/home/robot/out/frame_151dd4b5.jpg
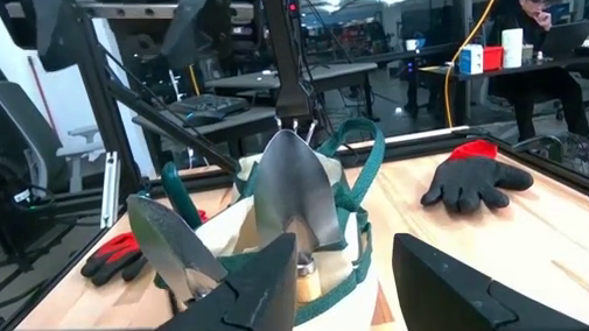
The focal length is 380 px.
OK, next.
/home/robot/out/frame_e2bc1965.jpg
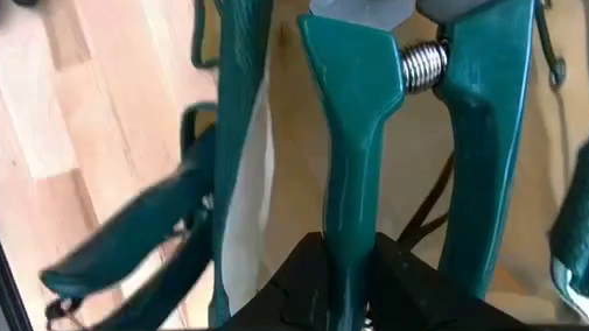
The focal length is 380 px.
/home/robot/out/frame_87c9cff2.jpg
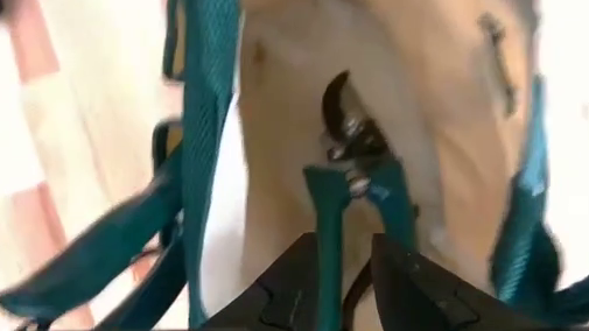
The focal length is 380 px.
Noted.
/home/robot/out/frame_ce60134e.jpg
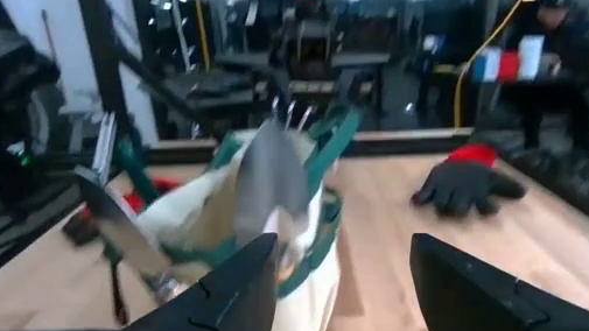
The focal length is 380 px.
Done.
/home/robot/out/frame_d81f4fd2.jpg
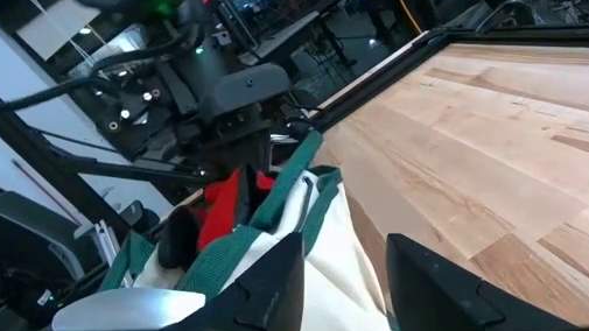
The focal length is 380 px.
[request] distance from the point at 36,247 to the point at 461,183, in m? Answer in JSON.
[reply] {"result_m": 2.29}
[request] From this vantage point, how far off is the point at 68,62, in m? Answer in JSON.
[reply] {"result_m": 3.42}
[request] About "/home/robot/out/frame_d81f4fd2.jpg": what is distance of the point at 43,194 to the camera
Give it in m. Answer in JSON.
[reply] {"result_m": 3.51}
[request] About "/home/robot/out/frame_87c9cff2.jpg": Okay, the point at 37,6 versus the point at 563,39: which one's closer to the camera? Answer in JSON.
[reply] {"result": "point at 563,39"}
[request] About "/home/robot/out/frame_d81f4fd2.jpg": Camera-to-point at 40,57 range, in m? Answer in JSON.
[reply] {"result_m": 3.34}
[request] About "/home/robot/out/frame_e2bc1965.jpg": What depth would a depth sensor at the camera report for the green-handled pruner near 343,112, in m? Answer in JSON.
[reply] {"result_m": 0.08}
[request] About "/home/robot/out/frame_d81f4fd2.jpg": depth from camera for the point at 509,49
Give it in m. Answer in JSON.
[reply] {"result_m": 0.54}
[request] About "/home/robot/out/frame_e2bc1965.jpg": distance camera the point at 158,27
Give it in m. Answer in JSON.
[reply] {"result_m": 0.26}
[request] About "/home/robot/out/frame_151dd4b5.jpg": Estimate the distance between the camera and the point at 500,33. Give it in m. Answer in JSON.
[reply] {"result_m": 2.36}
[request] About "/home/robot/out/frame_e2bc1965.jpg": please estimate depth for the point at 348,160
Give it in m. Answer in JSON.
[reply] {"result_m": 0.08}
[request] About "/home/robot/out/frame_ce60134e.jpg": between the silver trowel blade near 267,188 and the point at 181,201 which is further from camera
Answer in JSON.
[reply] {"result": "point at 181,201"}
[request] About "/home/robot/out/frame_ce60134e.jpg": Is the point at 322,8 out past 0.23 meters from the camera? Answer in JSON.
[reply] {"result": true}
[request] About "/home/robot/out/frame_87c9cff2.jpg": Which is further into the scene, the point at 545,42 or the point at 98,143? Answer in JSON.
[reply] {"result": "point at 98,143"}
